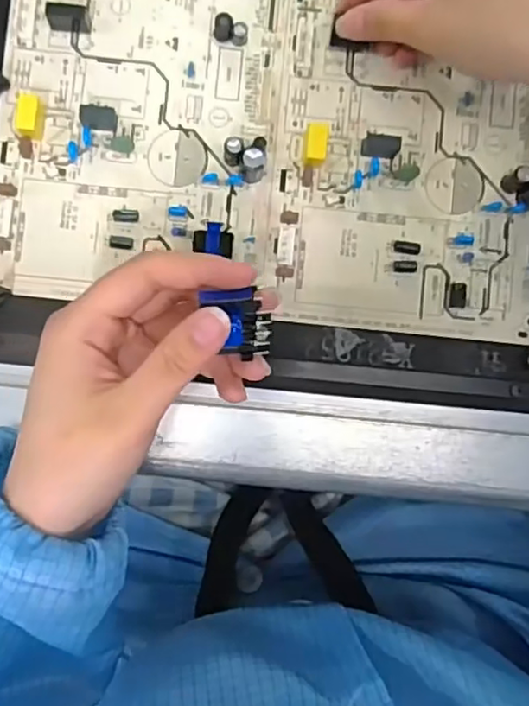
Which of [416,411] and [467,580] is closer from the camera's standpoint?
[416,411]

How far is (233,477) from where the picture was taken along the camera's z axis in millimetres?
316

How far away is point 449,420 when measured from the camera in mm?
333

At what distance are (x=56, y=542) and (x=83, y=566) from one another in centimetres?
1.4

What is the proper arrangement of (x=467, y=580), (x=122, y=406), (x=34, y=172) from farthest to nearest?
(x=467, y=580)
(x=34, y=172)
(x=122, y=406)

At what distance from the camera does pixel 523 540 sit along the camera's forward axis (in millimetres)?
503

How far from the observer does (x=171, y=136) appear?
33.0cm

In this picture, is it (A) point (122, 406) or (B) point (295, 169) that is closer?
(A) point (122, 406)

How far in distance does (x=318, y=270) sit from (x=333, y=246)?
0.01 meters

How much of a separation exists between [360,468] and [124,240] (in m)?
0.16

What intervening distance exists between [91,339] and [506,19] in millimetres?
213

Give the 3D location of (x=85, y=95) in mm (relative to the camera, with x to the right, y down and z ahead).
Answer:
(-94, -135, 327)

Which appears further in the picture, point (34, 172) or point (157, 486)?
point (157, 486)

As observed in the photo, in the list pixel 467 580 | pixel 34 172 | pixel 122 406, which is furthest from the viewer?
pixel 467 580

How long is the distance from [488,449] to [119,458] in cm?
18.8

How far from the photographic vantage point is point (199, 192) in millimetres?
330

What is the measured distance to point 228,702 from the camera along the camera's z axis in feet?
0.85

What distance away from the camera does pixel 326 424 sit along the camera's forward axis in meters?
0.32

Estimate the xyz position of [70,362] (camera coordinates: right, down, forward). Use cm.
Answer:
(-7.3, 0.4, 23.4)

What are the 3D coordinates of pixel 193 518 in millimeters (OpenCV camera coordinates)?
(-57, 130, 504)

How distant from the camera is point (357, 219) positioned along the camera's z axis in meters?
0.34

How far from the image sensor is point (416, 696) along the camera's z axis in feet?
0.88

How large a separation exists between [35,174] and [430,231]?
20.6cm
